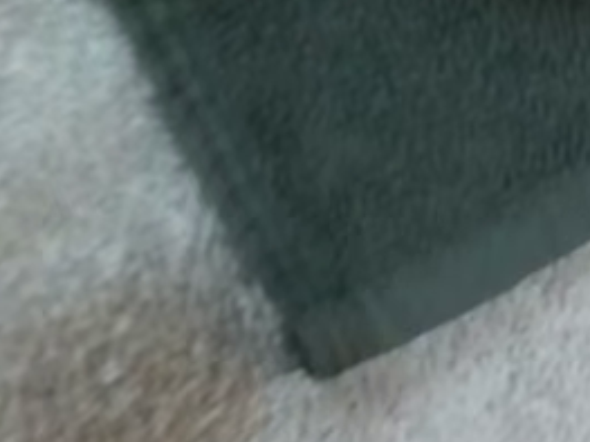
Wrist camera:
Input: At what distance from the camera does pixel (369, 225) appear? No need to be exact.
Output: 20 cm.
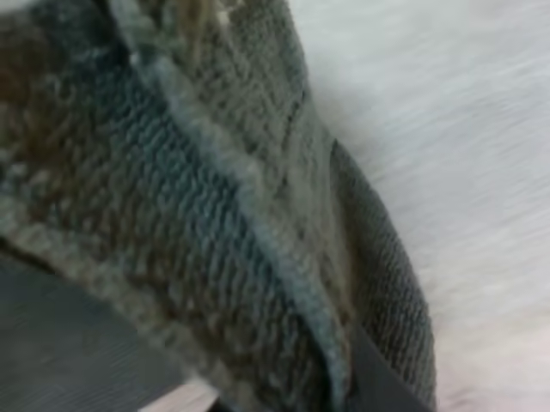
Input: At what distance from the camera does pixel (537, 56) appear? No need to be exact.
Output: 22 cm.
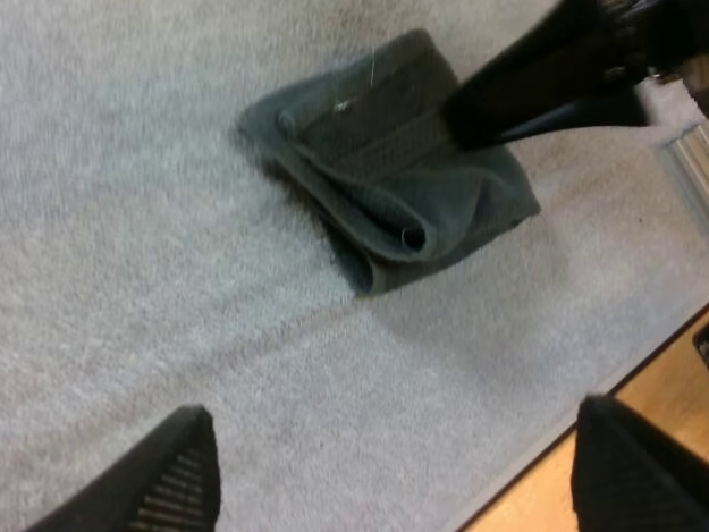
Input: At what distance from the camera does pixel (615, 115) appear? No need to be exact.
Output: 26 cm.
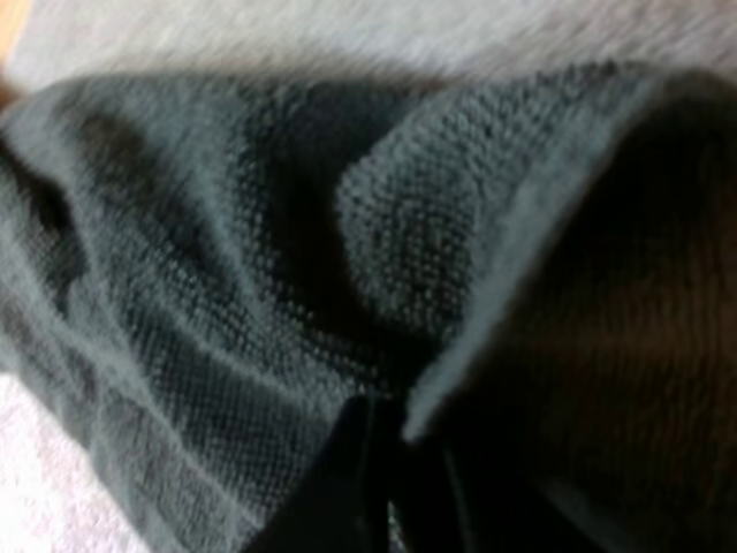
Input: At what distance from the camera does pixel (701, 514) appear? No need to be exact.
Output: 11 cm.
